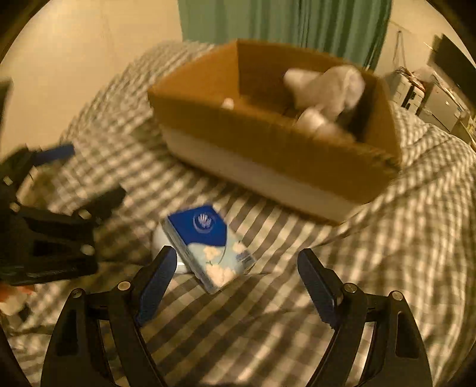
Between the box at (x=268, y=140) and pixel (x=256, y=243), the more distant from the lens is pixel (x=256, y=243).
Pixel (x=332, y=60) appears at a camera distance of seventeen centimetres.
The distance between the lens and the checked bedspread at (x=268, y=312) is thirteen centimetres.
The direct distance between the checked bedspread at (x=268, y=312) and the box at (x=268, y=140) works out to thirteen centimetres.
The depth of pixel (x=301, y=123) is twenty centimetres.
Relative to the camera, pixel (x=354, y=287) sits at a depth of seven centimetres.
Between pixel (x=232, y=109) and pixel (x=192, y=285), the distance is thirteen centimetres.
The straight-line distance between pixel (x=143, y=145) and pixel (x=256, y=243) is eighteen centimetres.
